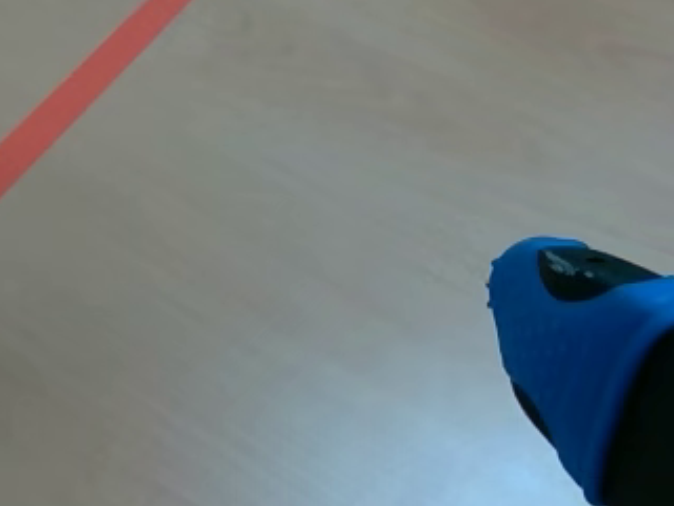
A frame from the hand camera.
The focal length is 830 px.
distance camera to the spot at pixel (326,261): 37 cm
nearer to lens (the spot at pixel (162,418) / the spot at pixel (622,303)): The spot at pixel (622,303)
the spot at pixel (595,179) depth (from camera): 43 cm
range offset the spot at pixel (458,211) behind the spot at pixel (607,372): 31 cm
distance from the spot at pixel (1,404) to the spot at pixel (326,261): 15 cm
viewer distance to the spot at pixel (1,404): 30 cm
